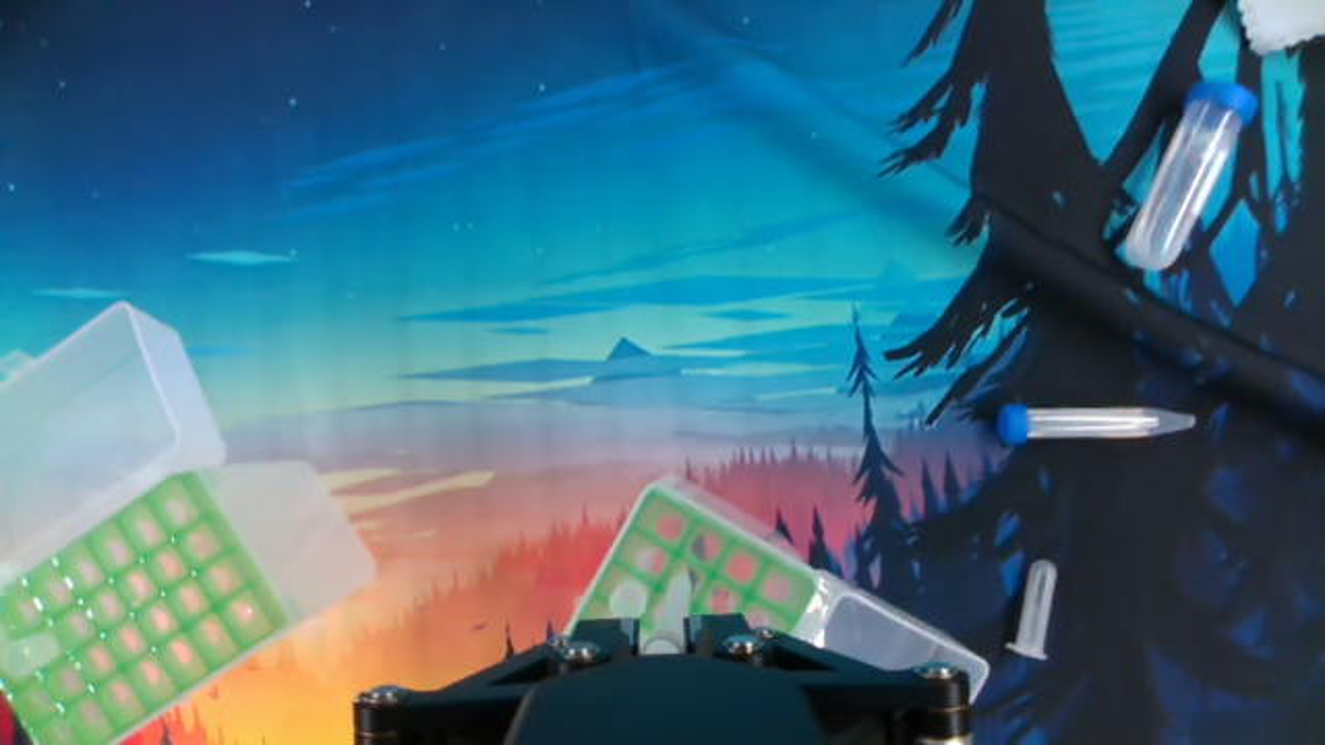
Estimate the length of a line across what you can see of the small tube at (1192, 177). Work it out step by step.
True span ≈ 2.9 cm
Endpoints: (1162, 161), (1211, 188)
Span in the image = sqrt((1211 - 1162)^2 + (188 - 161)^2) = 56 px
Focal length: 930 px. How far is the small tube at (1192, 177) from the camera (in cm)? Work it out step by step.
Depth = focal length * true span / span in the image = 930 * 2.9 / 56 = 48.2 cm
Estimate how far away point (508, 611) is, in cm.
54.4
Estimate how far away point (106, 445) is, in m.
0.55
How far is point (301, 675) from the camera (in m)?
0.55
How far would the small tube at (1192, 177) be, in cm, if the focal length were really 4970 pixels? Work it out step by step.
Depth = focal length * true span / span in the image = 4970 * 2.9 / 56 = 257.4 cm
